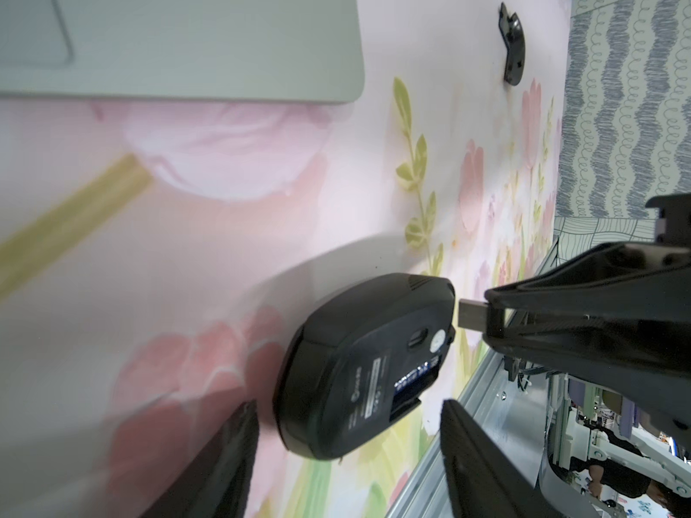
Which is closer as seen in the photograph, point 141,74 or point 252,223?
point 141,74

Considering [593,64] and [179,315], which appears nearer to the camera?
[179,315]

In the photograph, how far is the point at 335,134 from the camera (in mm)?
114

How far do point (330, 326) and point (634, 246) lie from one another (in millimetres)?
145

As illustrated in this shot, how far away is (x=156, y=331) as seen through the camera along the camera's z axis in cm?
7.7

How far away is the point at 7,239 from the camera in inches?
2.20

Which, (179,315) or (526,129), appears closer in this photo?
(179,315)

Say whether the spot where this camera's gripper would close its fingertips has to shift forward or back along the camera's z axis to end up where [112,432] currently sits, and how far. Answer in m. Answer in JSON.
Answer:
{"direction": "back", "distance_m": 0.024}

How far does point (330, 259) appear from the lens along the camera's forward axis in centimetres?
12.0

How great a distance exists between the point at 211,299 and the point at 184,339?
0.012 metres

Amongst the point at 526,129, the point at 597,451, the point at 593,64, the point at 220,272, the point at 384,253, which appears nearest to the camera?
the point at 220,272

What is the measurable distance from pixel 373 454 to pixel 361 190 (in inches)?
5.29

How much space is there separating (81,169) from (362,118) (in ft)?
0.319

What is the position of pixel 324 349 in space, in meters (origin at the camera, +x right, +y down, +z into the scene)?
(-0.006, 0.025, 0.088)

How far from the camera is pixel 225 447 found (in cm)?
7.5

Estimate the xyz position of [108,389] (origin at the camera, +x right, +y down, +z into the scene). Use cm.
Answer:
(-5.6, 2.9, 7.1)

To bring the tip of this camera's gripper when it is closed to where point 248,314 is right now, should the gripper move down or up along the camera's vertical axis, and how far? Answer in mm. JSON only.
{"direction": "up", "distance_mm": 31}

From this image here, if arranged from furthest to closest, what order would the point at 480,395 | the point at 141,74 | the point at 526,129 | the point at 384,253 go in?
1. the point at 526,129
2. the point at 480,395
3. the point at 384,253
4. the point at 141,74

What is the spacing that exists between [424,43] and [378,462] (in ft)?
0.722

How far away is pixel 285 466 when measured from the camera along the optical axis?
11.5 cm

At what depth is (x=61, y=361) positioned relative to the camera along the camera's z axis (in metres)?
0.064

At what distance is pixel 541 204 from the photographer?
1.497 ft

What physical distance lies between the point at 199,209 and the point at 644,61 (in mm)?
763

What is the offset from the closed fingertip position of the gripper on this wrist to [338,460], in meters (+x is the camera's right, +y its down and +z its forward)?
(-0.004, 0.041, 0.044)

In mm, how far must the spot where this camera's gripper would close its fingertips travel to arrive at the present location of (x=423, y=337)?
41

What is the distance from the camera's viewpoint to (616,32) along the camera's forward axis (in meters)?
0.503

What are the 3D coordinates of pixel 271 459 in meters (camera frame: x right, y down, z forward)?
(-0.027, 0.070, 0.110)
